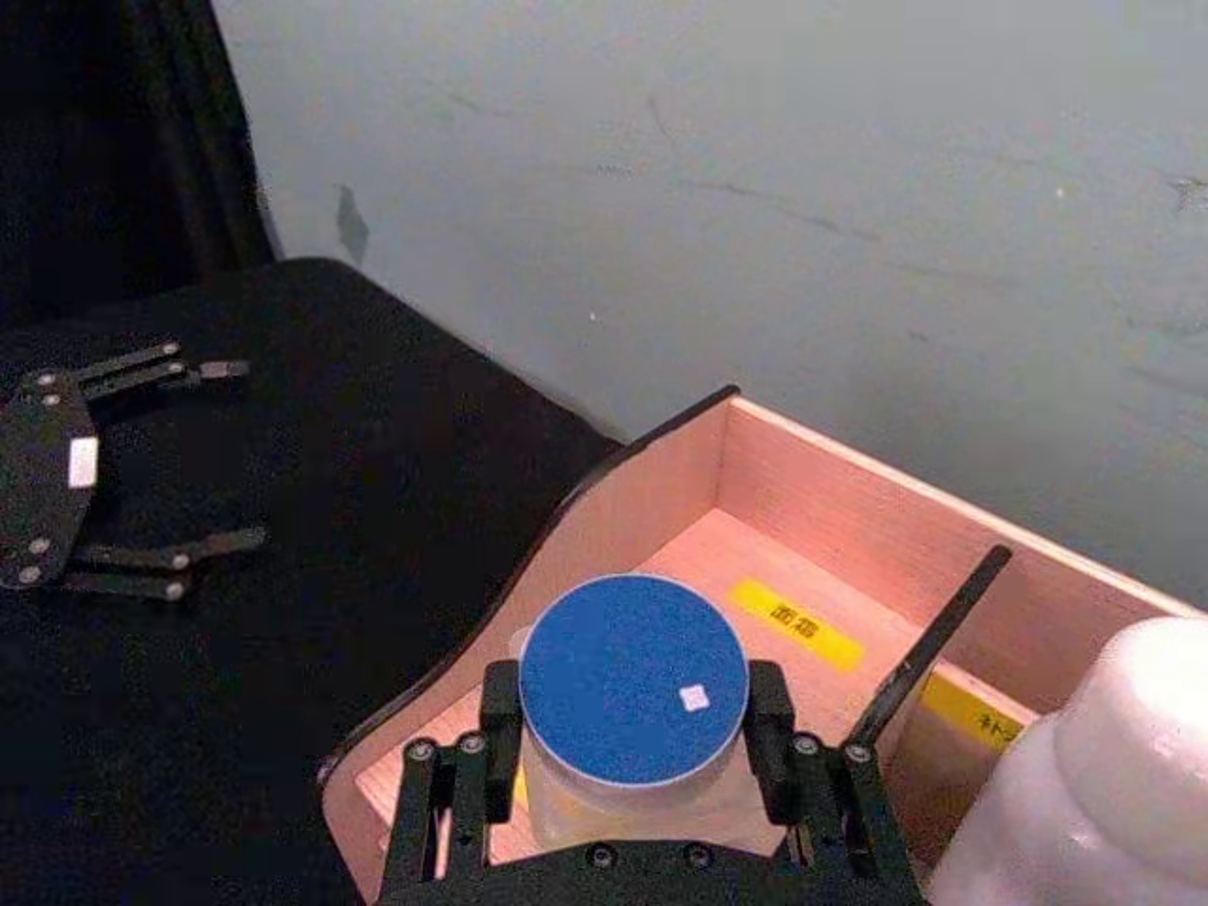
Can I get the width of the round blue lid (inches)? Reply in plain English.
The width across the round blue lid works out to 1.8 inches.

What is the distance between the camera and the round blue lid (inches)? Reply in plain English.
The estimated depth of the round blue lid from the camera is 5.8 inches.

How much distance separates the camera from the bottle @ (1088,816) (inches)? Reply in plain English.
From where the picture was taken, the bottle @ (1088,816) is about 4.9 inches away.

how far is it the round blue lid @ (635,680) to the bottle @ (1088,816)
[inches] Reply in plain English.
The direct distance between the round blue lid @ (635,680) and the bottle @ (1088,816) works out to 3.2 inches.

